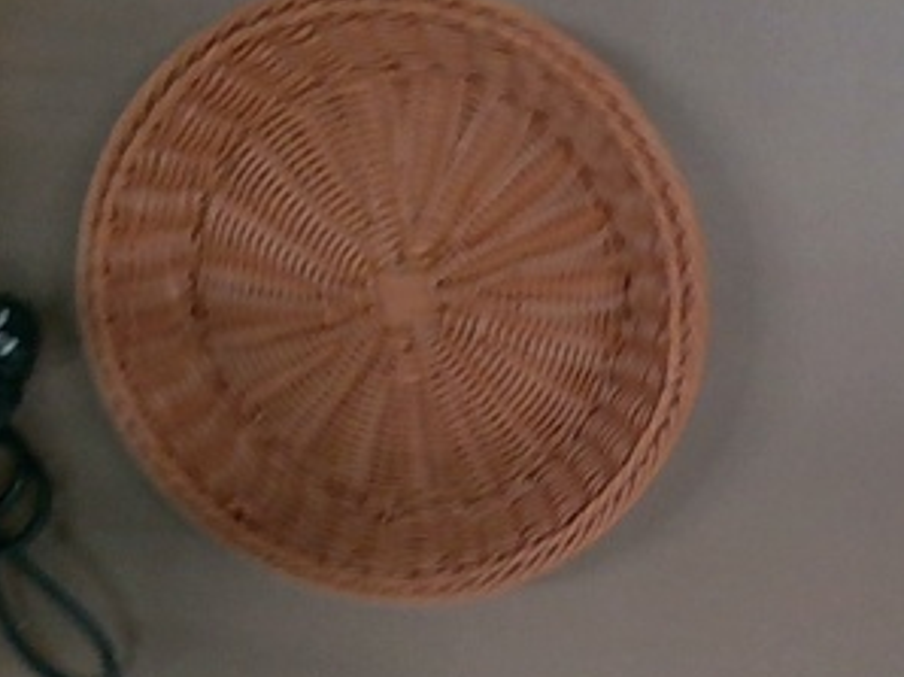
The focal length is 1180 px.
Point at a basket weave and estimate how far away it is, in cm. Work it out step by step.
Pixel: (395, 308)
Edges: (80, 289), (702, 289)
Apparent size = 702 - 80 = 622 px
Actual size ≈ 29.1 cm
Depth = focal length × actual size / apparent size = 1180 × 29.1 / 622 = 55.2 cm
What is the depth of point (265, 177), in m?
0.573
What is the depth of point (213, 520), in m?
0.583
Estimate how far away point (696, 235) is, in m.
0.539
